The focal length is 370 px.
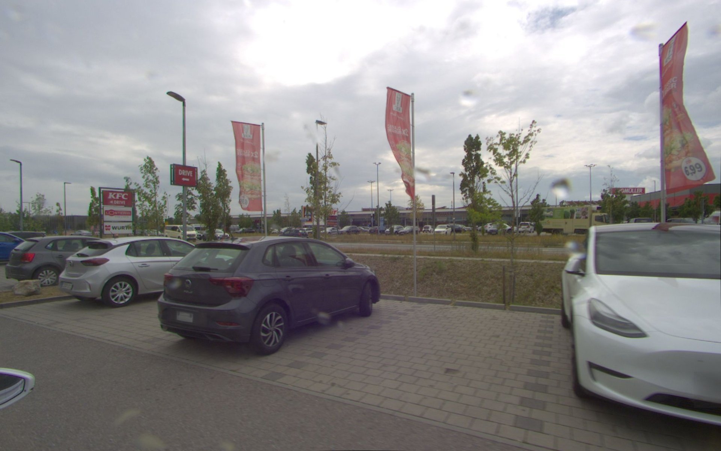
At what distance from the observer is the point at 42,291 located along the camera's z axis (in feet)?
29.5

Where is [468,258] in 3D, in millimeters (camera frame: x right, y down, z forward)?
(5170, 1232, 17820)

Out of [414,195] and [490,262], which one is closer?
[414,195]

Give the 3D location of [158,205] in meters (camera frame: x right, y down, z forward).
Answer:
(-11.73, -1.51, 21.32)

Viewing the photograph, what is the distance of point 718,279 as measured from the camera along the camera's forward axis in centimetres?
317

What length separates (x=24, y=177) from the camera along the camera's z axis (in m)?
25.5

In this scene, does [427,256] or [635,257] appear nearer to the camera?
[635,257]

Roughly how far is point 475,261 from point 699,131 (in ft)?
27.5

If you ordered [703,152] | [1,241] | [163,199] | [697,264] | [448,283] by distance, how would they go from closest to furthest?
1. [697,264]
2. [703,152]
3. [448,283]
4. [1,241]
5. [163,199]

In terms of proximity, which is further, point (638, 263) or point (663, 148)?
point (663, 148)

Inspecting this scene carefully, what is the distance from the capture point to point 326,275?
5775mm

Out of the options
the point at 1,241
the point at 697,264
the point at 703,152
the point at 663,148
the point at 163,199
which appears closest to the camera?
the point at 697,264

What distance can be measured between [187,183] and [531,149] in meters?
11.1

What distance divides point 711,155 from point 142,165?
24.8 meters

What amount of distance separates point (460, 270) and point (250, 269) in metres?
12.1

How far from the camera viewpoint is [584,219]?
42.3m

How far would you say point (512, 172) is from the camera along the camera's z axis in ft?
36.9

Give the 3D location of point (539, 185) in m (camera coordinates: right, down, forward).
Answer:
(5.18, -1.31, 10.71)

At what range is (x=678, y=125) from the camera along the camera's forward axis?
9398mm

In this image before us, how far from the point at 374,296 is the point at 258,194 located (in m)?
11.8

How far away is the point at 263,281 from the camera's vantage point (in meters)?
4.57

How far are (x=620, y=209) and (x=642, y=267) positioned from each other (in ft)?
136

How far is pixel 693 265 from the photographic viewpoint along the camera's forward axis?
4572 millimetres
